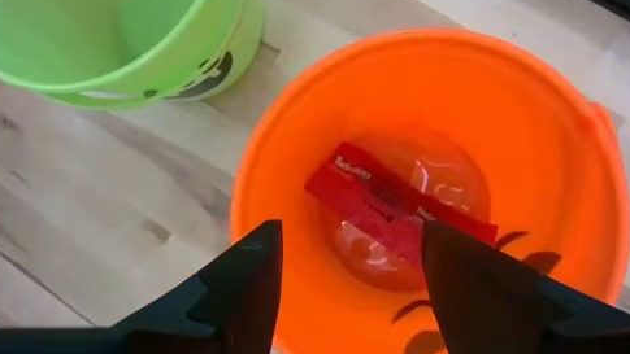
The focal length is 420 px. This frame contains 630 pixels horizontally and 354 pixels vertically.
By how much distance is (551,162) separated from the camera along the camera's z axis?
181mm

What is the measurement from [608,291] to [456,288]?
3.99 inches

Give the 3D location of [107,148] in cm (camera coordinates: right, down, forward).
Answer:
(-14.8, -2.0, 30.2)

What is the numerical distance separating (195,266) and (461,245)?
0.777 ft

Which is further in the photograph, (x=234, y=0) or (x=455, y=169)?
(x=455, y=169)

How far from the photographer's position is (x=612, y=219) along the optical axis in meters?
0.15

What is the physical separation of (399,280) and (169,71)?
18.0 centimetres

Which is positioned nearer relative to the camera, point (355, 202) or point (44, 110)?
point (355, 202)

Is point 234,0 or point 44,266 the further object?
point 44,266

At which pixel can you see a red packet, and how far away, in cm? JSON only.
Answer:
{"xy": [392, 205], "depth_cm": 24.9}

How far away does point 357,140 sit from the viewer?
26.8cm

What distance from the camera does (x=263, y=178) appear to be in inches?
7.18

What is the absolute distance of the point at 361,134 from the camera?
0.870ft

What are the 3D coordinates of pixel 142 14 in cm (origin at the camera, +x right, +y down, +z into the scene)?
(-12.1, -11.4, 29.6)

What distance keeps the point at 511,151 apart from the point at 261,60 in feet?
0.55

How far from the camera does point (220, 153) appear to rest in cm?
29.0

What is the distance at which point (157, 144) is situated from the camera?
0.30 m

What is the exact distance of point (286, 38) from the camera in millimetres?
285
